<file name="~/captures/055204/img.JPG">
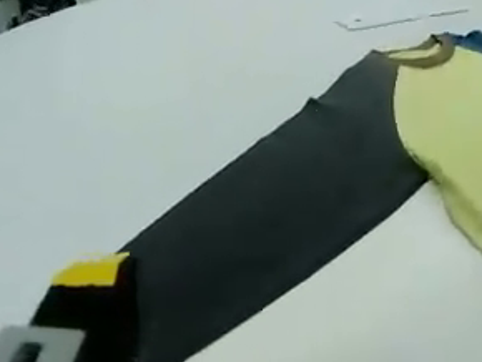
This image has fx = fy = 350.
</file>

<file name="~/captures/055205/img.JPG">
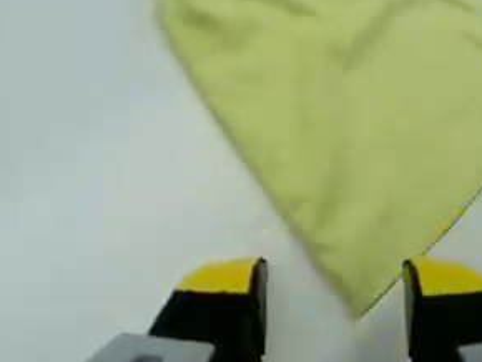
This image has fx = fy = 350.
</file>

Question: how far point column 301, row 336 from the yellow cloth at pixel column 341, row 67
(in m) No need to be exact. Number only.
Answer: 0.15

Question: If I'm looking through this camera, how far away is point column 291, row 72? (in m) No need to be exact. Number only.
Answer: 0.19

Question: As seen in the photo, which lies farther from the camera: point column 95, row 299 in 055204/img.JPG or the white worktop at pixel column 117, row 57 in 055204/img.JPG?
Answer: white worktop at pixel column 117, row 57 in 055204/img.JPG

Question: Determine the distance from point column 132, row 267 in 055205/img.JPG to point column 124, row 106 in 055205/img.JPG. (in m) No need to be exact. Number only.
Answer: 0.08

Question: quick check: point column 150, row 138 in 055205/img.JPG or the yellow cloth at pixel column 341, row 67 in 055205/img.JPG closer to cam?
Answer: point column 150, row 138 in 055205/img.JPG

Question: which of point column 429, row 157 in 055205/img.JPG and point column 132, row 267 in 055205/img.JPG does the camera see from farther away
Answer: point column 429, row 157 in 055205/img.JPG

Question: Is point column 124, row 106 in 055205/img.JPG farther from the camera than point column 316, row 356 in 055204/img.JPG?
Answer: no

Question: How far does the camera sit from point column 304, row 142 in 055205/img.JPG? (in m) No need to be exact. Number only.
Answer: 0.17

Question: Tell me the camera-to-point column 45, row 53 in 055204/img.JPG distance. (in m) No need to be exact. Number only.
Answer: 0.60

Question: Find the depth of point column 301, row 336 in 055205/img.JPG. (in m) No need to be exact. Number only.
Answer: 0.14

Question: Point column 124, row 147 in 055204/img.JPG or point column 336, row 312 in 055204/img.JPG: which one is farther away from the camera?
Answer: point column 124, row 147 in 055204/img.JPG

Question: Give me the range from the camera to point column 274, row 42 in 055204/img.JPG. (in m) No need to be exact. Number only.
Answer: 0.47

